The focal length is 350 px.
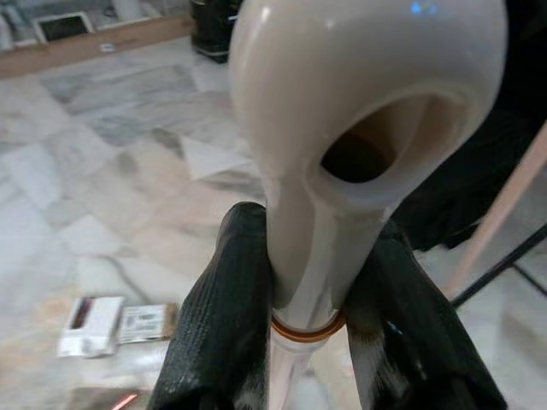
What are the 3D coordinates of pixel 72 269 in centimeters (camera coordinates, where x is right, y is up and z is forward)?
(-53.6, -17.3, 90.9)

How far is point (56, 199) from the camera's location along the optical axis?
3.493 ft

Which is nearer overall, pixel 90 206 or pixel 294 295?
pixel 294 295

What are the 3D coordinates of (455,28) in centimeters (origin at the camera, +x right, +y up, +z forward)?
(2.6, 2.6, 5.1)

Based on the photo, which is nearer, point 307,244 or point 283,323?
point 307,244

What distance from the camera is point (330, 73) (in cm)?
5.2

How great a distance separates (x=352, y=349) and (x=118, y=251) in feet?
3.203

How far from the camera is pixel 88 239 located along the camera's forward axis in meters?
0.968

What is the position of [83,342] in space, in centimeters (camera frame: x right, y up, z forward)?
(-42.5, -30.7, 76.3)

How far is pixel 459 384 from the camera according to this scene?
0.205 ft

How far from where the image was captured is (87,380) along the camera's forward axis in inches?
29.21

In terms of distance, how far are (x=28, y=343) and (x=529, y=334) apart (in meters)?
1.172

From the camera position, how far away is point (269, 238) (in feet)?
0.230

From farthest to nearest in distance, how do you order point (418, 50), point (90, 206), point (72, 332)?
point (90, 206) → point (72, 332) → point (418, 50)

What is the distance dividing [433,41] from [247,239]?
0.165 ft

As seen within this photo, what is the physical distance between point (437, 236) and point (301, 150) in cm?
92.9

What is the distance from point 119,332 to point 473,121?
0.868m

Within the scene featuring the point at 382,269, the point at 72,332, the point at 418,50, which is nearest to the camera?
the point at 418,50

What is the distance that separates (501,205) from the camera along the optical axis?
19.04 inches

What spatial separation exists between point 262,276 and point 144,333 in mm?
806

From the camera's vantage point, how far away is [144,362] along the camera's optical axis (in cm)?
75.9

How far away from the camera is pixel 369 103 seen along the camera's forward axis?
56 mm

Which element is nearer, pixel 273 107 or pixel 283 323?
pixel 273 107
